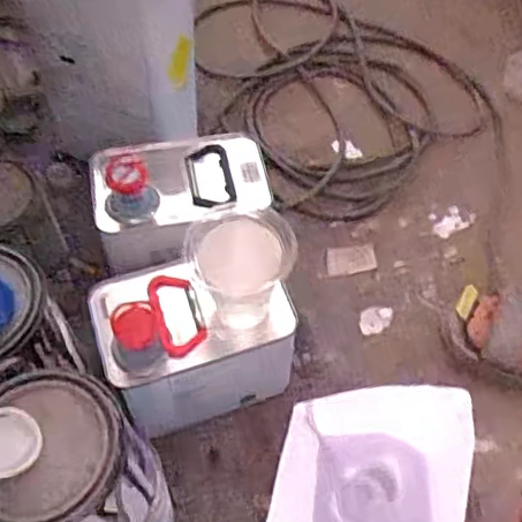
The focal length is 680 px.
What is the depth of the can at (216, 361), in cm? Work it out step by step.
Opposite edges: (103, 371), (294, 307)
Actual size ≈ 19.9 cm
Size in pixels = √((294 - 103)² + (371 - 307)²) = 201 px
Depth = focal length × actual size / size in pixels = 680 × 19.9 / 201 = 67.3 cm
